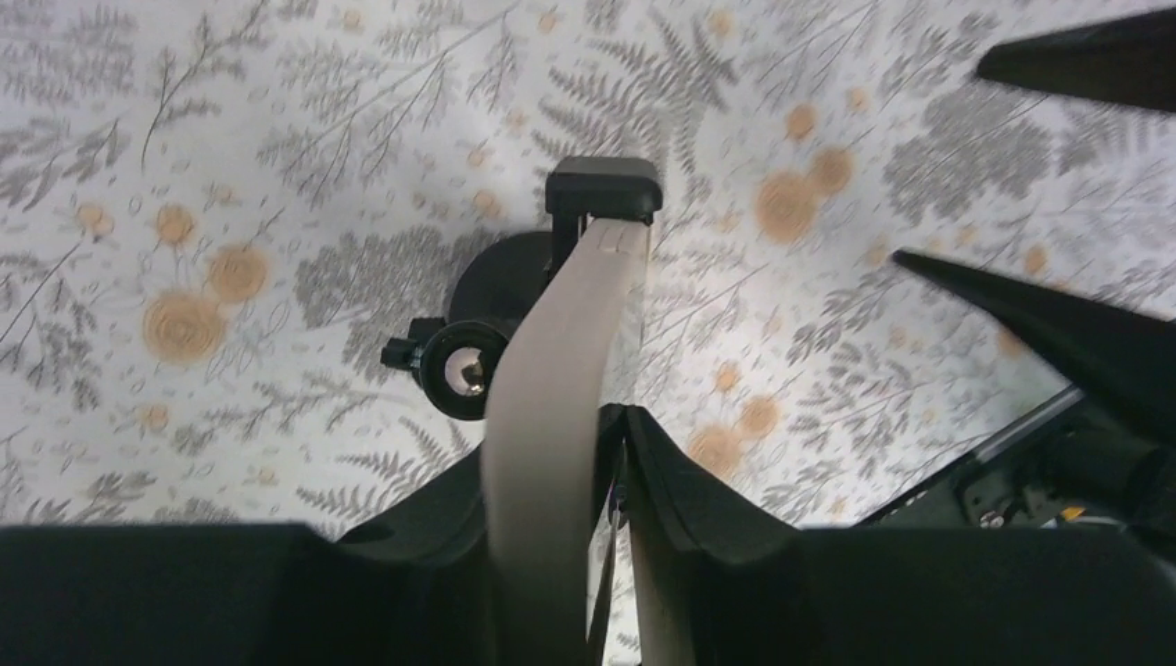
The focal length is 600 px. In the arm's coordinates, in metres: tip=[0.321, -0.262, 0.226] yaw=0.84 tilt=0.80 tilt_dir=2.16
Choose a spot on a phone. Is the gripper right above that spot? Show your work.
Phone: pixel (562, 376)
Going straight down, the gripper lands at: (498, 331)
Gap right in the picture ≈ -0.018 m (as if seen from straight overhead; perspective puts the point's pixel right of the landing spot)
Gap up in the picture ≈ 0.022 m (as if seen from straight overhead; perspective puts the point's pixel below the landing spot)
Picture right, in the arm's axes = (cos(yaw), sin(yaw)) = (cos(0.84), sin(0.84)) = (0.667, 0.745)
Picture up, in the arm's axes = (-sin(yaw), cos(yaw)) = (-0.745, 0.667)
Move = gap right * picture right + gap up * picture up = -0.018 * (0.667, 0.745) + 0.022 * (-0.745, 0.667) = (-0.028, 0.001) m
New position = tip + move = (0.321, -0.262) + (-0.028, 0.001) = (0.293, -0.261) m
Distance to move = sqrt((-0.028)^2 + 0.001^2) = 0.028 m
Lined up (within 0.02 m)? 0.028 >= 0.02, so no
